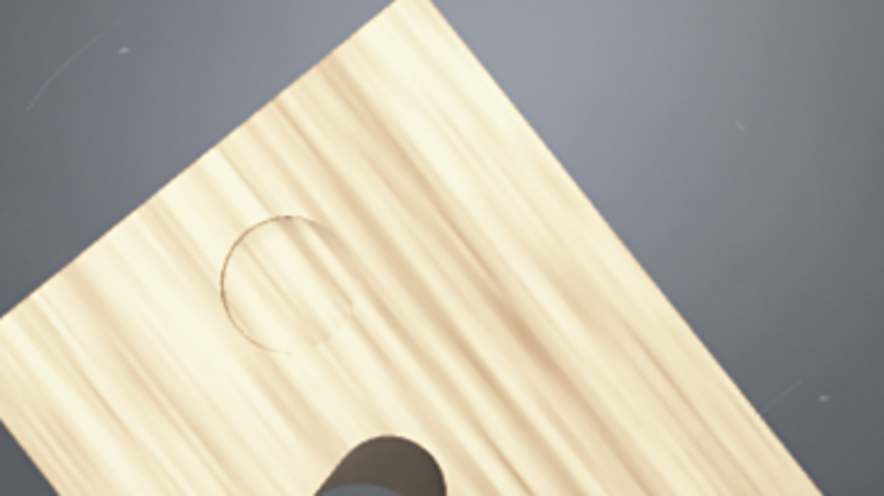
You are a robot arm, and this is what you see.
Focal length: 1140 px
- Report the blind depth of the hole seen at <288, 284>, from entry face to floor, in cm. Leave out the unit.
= 0.3
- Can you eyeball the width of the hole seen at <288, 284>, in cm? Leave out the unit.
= 2.7
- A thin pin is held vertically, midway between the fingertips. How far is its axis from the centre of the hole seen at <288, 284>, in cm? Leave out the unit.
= 5.5
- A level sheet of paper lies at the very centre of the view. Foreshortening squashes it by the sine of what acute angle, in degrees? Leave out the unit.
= 87
